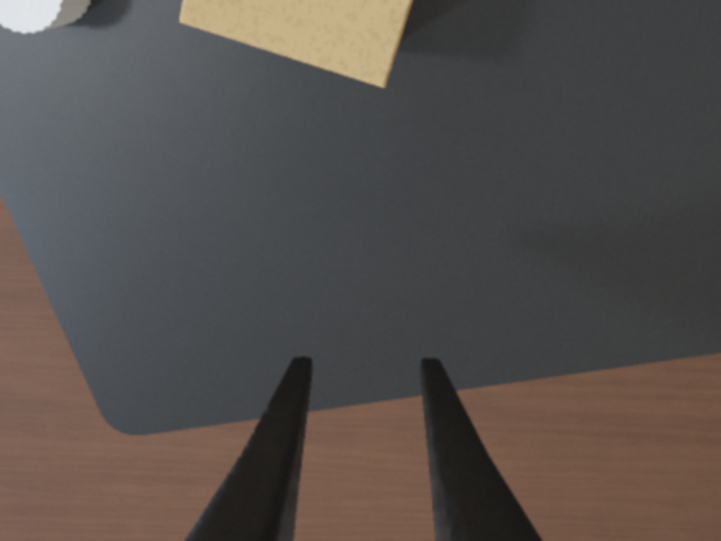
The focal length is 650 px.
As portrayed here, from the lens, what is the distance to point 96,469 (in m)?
0.351

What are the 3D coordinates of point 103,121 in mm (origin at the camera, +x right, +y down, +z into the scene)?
(-104, -61, 265)

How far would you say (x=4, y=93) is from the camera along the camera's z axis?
0.855 feet

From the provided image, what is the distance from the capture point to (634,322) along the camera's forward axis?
30.0 centimetres

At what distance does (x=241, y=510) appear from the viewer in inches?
4.49

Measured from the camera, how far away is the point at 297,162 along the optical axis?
0.886ft

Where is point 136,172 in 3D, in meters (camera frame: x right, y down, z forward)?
(-0.094, -0.041, 0.274)

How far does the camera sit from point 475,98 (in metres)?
0.256

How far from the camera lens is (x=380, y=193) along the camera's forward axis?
275mm

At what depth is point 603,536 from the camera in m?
0.364

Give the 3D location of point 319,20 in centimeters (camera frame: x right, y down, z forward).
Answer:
(-1.1, -6.8, 17.6)

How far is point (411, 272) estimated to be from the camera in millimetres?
292
